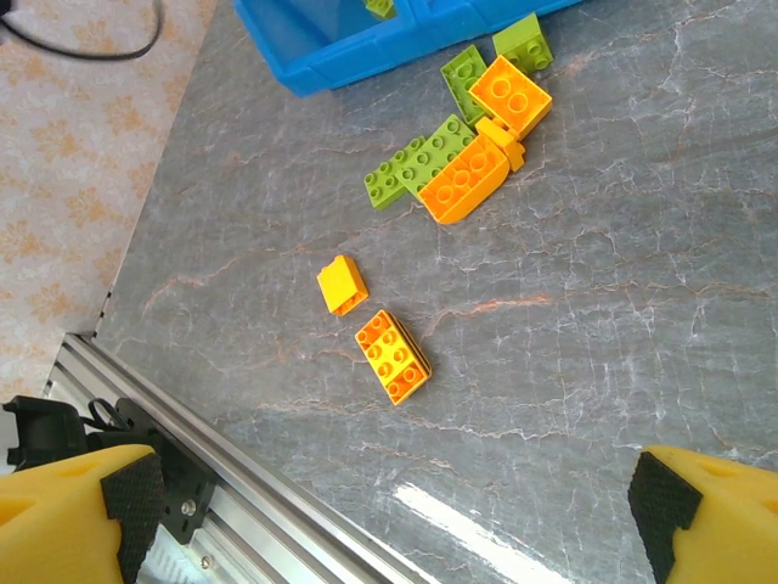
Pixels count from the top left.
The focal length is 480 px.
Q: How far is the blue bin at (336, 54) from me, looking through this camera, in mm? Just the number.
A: 395
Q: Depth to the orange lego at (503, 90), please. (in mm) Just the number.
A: 323
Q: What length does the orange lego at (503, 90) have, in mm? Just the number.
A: 51
